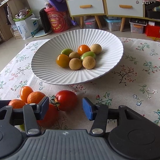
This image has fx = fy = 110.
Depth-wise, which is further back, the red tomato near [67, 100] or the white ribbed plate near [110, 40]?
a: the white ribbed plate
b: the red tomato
a: the white ribbed plate
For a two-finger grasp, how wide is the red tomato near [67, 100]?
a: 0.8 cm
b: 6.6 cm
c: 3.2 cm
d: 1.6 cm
c: 3.2 cm
